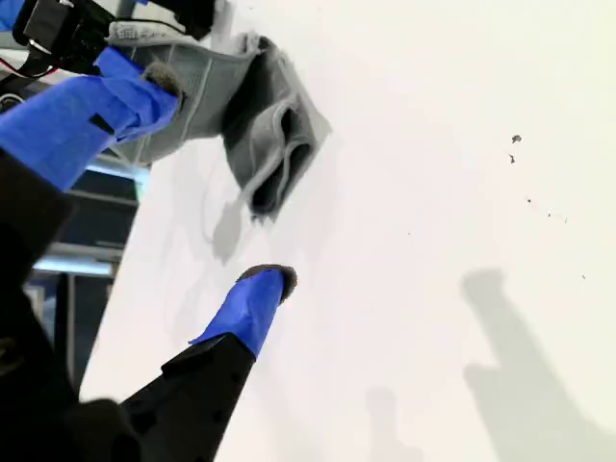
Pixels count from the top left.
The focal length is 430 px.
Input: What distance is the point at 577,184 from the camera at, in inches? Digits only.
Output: 6.2
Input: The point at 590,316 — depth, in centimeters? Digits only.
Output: 15.0
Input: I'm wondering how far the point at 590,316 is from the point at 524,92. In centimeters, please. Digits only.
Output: 9.1
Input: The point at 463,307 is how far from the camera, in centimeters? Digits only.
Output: 18.5
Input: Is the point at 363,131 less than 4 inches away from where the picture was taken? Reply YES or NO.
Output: NO
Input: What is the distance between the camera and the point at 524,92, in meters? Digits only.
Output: 0.179
